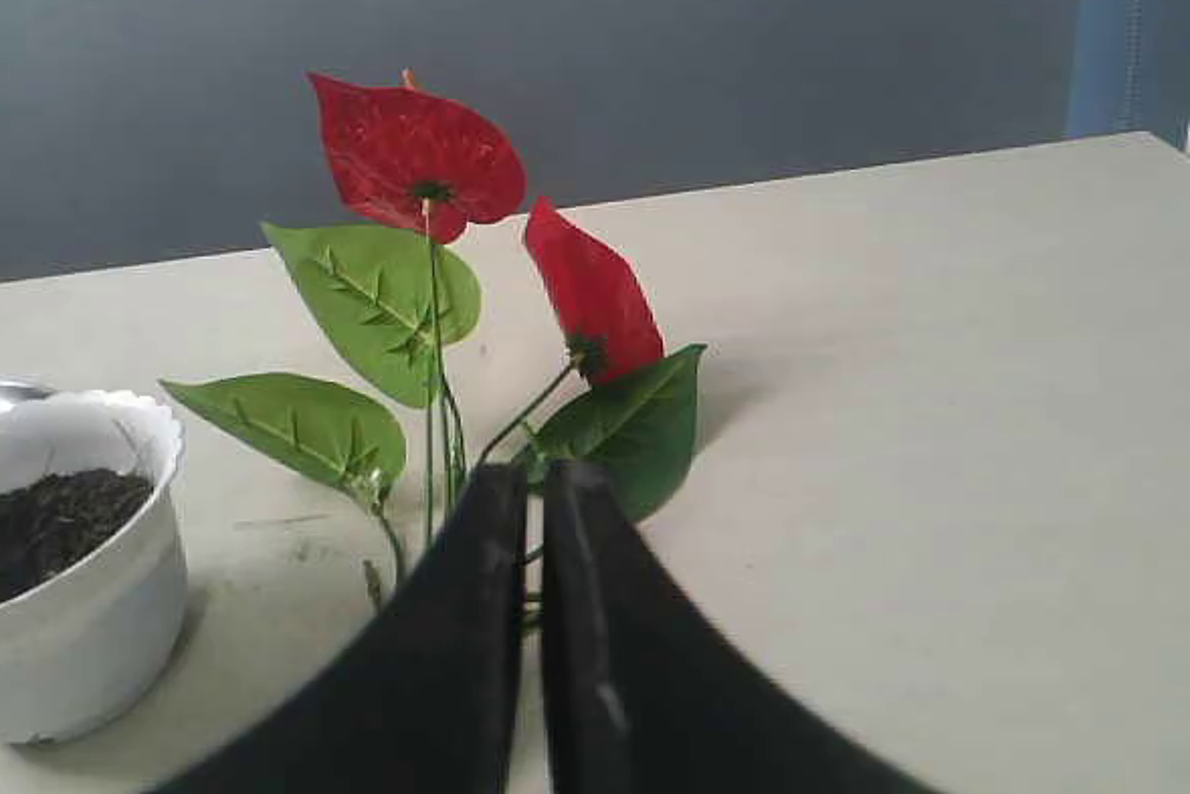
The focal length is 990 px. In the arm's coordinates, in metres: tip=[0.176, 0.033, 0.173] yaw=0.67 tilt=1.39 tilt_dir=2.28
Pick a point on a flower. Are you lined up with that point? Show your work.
Flower: at (429, 158)
Spot straight below the gripper: below the picture
Gap right in the picture ≈ -0.064 m
Gap up in the picture ≈ 0.329 m
Picture right, in the arm's axes = (cos(yaw), sin(yaw)) = (cos(0.67), sin(0.67)) = (0.784, 0.621)
Picture up, in the arm's axes = (-sin(yaw), cos(yaw)) = (-0.621, 0.784)
Move = gap right · picture right + gap up · picture up = -0.064 · (0.784, 0.621) + 0.329 · (-0.621, 0.784) = (-0.254, 0.218) m
Goal = tip + move = (0.176, 0.033) + (-0.254, 0.218) = (-0.078, 0.251) m
Length of the move = √((-0.254)² + 0.218²) = 0.335 m
Lined up (within 0.02 m)? 0.335 ≥ 0.02, so no
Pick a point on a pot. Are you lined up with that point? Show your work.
Pot: at (41, 603)
Spot straight below the gripper: below the picture
Gap right in the picture ≈ -0.175 m
Gap up in the picture ≈ 0.126 m
Picture right, in the arm's axes = (cos(yaw), sin(yaw)) = (cos(0.67), sin(0.67)) = (0.784, 0.621)
Picture up, in the arm's axes = (-sin(yaw), cos(yaw)) = (-0.621, 0.784)
Move = gap right · picture right + gap up · picture up = -0.175 · (0.784, 0.621) + 0.126 · (-0.621, 0.784) = (-0.215, -0.010) m
Goal = tip + move = (0.176, 0.033) + (-0.215, -0.010) = (-0.039, 0.023) m
Length of the move = √((-0.215)² + (-0.010)²) = 0.215 m
Lined up (within 0.02 m)? 0.215 ≥ 0.02, so no
